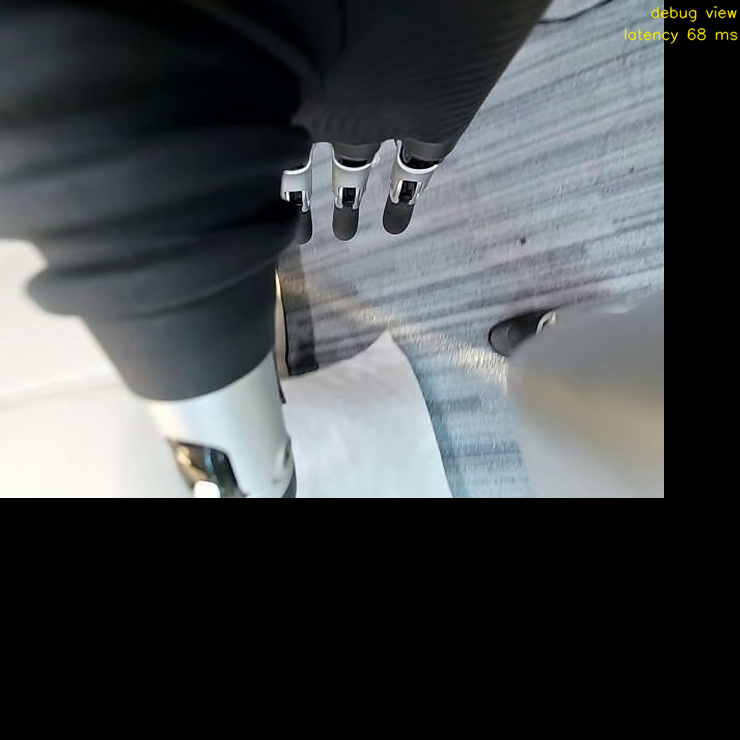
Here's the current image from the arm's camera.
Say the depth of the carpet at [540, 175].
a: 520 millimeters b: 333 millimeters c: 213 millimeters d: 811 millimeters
a: 520 millimeters
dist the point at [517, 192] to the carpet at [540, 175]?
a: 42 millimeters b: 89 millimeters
a: 42 millimeters
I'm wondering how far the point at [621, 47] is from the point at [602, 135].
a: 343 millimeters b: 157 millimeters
b: 157 millimeters
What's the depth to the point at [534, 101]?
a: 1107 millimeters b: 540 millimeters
b: 540 millimeters
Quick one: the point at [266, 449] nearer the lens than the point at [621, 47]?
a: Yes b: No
a: Yes
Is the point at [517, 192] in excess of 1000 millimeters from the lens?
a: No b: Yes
a: No
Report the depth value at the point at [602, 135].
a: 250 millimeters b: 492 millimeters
b: 492 millimeters
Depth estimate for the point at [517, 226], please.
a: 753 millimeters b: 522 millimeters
b: 522 millimeters
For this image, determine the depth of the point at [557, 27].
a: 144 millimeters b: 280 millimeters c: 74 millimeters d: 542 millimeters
d: 542 millimeters
